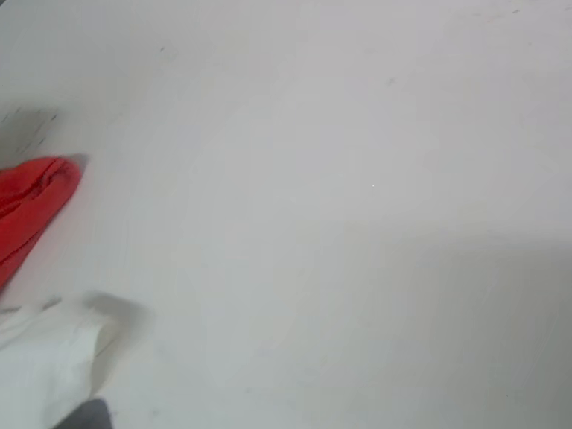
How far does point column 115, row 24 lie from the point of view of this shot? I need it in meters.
0.561m
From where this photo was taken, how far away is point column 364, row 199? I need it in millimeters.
300mm
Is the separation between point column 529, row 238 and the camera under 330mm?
yes
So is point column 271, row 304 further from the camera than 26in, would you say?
no
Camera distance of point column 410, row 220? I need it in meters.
0.280m
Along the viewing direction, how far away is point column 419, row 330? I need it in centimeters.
24.8cm
